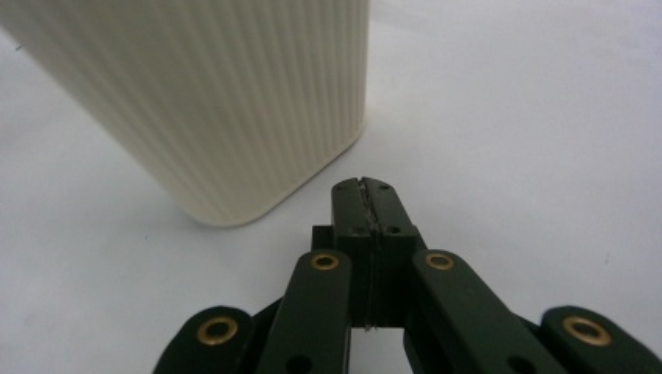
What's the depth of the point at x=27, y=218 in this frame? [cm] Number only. 15.4
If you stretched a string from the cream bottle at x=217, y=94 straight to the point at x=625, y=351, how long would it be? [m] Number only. 0.100
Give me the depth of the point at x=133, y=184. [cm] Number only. 15.9
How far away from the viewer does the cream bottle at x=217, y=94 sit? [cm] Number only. 9.4
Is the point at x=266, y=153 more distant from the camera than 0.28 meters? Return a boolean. false
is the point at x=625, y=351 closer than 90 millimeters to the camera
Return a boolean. true
